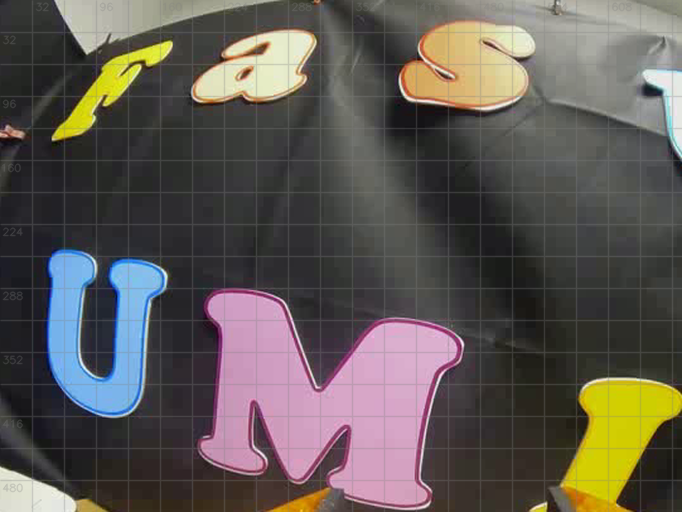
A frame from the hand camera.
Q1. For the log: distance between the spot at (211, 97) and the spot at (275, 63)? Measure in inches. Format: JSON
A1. {"estimate_in": 5.0}

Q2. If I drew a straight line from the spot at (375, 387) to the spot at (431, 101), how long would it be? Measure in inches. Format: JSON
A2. {"estimate_in": 18.9}

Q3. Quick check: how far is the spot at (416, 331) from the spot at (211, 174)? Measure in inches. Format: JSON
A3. {"estimate_in": 16.0}

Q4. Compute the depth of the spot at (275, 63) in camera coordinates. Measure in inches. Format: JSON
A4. {"estimate_in": 25.5}

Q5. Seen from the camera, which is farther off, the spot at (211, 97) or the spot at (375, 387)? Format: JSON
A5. {"estimate": "spot at (211, 97)"}

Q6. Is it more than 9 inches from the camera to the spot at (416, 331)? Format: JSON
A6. {"estimate": true}

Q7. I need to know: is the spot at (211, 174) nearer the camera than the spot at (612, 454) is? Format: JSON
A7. {"estimate": false}

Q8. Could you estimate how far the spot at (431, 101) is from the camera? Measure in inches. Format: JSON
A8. {"estimate_in": 22.4}

